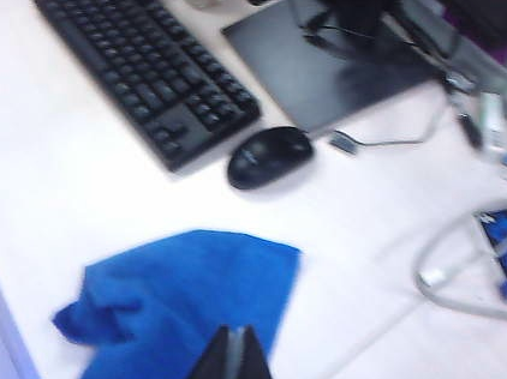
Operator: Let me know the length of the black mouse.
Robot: 110 millimeters.
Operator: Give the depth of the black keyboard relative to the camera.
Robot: 706 millimeters.
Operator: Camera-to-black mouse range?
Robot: 627 millimeters.
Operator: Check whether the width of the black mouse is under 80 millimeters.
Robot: Yes.
